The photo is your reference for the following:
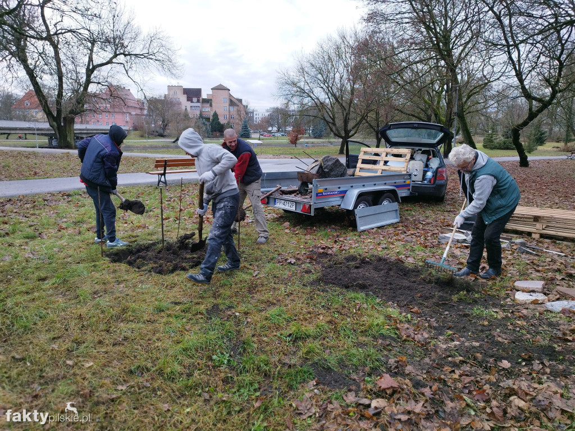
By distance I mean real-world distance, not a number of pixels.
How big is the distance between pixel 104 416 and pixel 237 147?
4.39 meters

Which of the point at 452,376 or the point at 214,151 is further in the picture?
the point at 214,151

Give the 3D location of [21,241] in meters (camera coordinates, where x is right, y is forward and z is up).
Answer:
(-4.33, 5.95, -0.43)

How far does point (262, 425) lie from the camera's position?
2551 mm

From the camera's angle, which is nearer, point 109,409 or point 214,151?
point 109,409

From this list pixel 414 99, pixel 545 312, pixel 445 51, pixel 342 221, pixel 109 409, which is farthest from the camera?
pixel 414 99

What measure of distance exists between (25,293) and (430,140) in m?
9.13

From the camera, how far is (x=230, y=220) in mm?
4625

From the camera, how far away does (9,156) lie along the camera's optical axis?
16953 mm

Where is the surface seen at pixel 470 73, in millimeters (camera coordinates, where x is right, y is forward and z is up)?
(8645, 17219, 6686)

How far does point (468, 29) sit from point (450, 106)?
706 centimetres

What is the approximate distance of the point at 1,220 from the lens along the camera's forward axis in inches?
274

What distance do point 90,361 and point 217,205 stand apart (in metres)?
2.24

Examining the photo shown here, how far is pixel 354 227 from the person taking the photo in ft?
25.1

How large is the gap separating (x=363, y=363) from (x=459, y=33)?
45.9 feet

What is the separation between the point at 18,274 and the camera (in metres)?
4.63

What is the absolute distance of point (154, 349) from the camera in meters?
3.25

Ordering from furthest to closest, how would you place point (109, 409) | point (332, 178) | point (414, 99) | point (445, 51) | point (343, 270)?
point (414, 99), point (445, 51), point (332, 178), point (343, 270), point (109, 409)

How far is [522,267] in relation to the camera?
5301 millimetres

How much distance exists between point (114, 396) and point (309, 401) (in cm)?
143

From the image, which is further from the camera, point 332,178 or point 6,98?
point 6,98

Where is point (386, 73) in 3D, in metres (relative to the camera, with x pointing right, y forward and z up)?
(4.16, 15.41, 6.01)

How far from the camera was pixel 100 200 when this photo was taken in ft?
18.4
